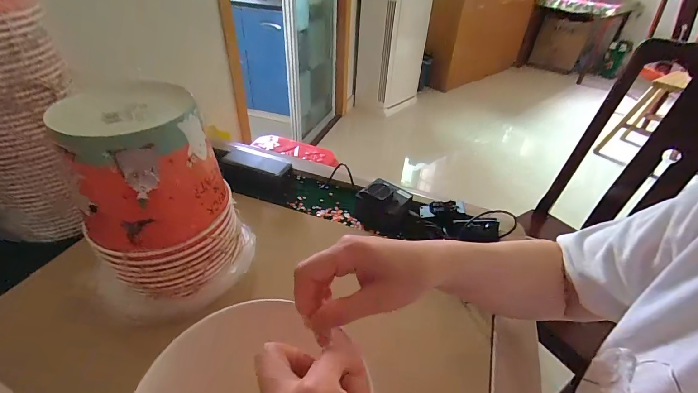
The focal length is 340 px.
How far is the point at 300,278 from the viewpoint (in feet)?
0.81

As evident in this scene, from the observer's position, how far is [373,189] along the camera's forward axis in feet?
1.87

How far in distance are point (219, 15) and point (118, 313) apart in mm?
1155

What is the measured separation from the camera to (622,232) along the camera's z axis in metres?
0.30

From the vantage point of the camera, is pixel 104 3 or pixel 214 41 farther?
pixel 214 41

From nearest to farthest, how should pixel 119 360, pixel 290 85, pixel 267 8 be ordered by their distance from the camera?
pixel 119 360
pixel 267 8
pixel 290 85

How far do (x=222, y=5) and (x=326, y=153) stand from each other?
694 mm

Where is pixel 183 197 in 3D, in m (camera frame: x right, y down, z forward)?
(-0.176, 0.001, 0.357)

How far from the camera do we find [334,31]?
7.035 ft

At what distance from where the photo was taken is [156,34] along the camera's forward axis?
1.24m

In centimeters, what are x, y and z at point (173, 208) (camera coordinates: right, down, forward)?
(-18.6, 1.3, 35.6)

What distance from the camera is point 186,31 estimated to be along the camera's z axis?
1.25 metres

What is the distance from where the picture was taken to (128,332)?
43.3cm

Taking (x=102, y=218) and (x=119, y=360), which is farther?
(x=119, y=360)

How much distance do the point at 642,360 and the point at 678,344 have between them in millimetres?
30

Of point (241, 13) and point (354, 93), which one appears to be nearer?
point (241, 13)

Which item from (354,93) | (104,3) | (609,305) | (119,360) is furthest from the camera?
(354,93)

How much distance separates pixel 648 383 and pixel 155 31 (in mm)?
1544

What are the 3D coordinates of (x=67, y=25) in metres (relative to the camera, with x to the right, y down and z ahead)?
(-0.887, -0.538, 1.060)

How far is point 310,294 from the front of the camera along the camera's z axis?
0.817 feet

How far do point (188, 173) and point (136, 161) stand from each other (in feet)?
0.16

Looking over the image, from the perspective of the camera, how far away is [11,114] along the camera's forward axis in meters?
0.41

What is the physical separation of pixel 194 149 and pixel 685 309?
1.432 ft
